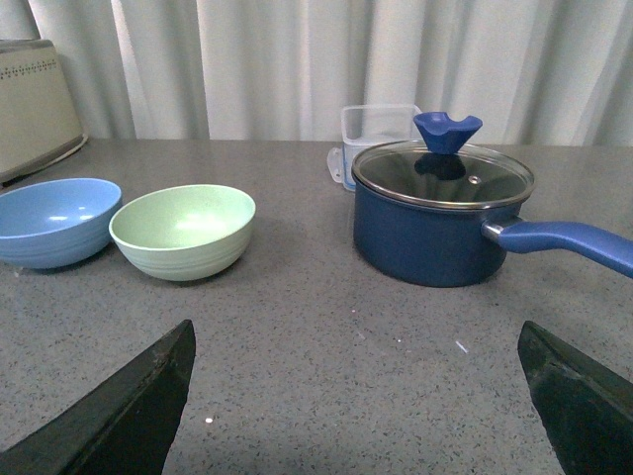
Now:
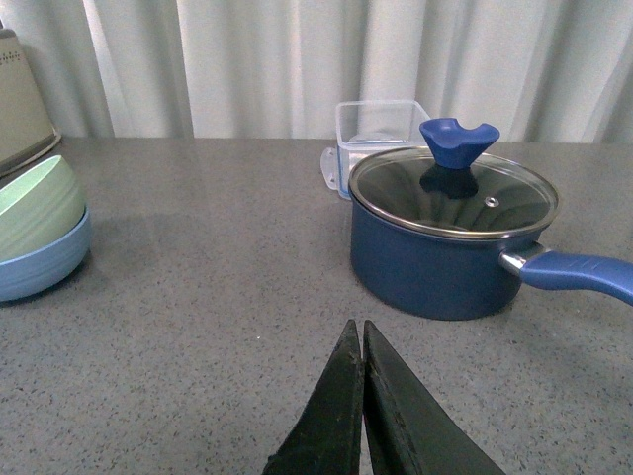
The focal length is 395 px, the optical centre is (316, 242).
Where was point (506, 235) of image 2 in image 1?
[487, 205]
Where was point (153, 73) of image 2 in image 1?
[174, 79]
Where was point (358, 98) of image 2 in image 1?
[362, 102]
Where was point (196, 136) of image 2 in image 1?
[212, 138]
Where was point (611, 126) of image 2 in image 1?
[600, 130]
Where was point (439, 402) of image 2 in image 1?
[429, 348]
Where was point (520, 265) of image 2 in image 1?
[499, 231]
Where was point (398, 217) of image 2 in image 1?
[394, 192]
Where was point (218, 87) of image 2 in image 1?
[233, 92]
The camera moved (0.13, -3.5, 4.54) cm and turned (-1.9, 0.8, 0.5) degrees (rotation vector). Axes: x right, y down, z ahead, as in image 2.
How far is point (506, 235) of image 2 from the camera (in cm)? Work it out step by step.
Same point in image 1: (487, 205)
Lens distortion: small
With the camera's turn undone = (487, 205) rotated by (1.9, -0.8, -0.5) degrees = (481, 191)
Shift in y = 191 - 235 = -44 px
Pixels from centre = 191 - 242 = -51 px
Depth = (focal length · move down - pixels from centre · move ahead) / shift = (395 · (-3.5) - (-51) · 4.54) / (-44) = (-1382.5 - (-231.54)) / (-44) = -1150.96 / (-44) = 26.2 cm
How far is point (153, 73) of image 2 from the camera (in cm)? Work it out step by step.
Same point in image 1: (174, 79)
Lens distortion: small
With the camera's turn undone = (174, 79) rotated by (1.9, -0.8, -0.5) degrees = (164, 64)
Shift in x = 164 - 153 = 11 px
Pixels from centre = 164 - 316 = -152 px
Depth = (focal length · move right - pixels from centre · move ahead) / shift = (395 · 0.13 - (-152) · 4.54) / 11 = (51.35 - (-690.08)) / 11 = 741.43 / 11 = 67.4 cm
